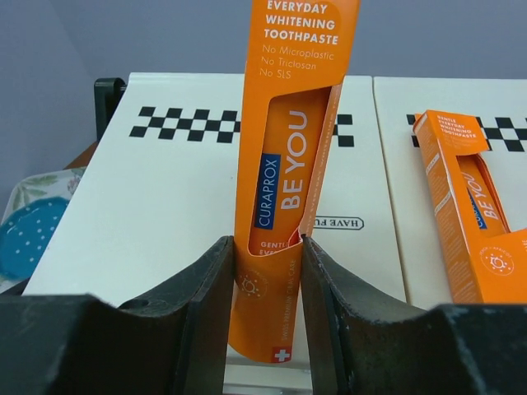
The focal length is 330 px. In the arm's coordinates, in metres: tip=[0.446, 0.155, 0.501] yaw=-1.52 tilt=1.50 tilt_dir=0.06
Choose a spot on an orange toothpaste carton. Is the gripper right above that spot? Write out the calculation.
Orange toothpaste carton: at (300, 40)
Where the gripper would land: (267, 241)
Gap right in the image ≈ 0.013 m
Gap up in the image ≈ 0.028 m
Image right, in the arm's axes = (cos(yaw), sin(yaw)) = (cos(-1.52), sin(-1.52)) = (0.051, -0.999)
Image up, in the arm's axes = (-sin(yaw), cos(yaw)) = (0.999, 0.051)
Move = gap right * image right + gap up * image up = 0.013 * (0.051, -0.999) + 0.028 * (0.999, 0.051) = (0.029, -0.012) m
New position = tip + move = (0.446, 0.155) + (0.029, -0.012) = (0.475, 0.143) m
Length of the move = sqrt(0.029^2 + (-0.012)^2) = 0.031 m
Lined up (within 0.02 m)? 0.031 >= 0.02, so no
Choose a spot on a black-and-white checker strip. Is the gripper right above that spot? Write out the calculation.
Black-and-white checker strip: at (200, 121)
Where the gripper would land: (267, 241)
Gap right in the image ≈ -0.060 m
Gap up in the image ≈ 0.143 m
Image right, in the arm's axes = (cos(yaw), sin(yaw)) = (cos(-1.52), sin(-1.52)) = (0.051, -0.999)
Image up, in the arm's axes = (-sin(yaw), cos(yaw)) = (0.999, 0.051)
Move = gap right * image right + gap up * image up = -0.060 * (0.051, -0.999) + 0.143 * (0.999, 0.051) = (0.140, 0.067) m
New position = tip + move = (0.446, 0.155) + (0.140, 0.067) = (0.586, 0.222) m
Length of the move = sqrt(0.140^2 + 0.067^2) = 0.155 m
Lined up (within 0.02 m)? 0.155 >= 0.02, so no
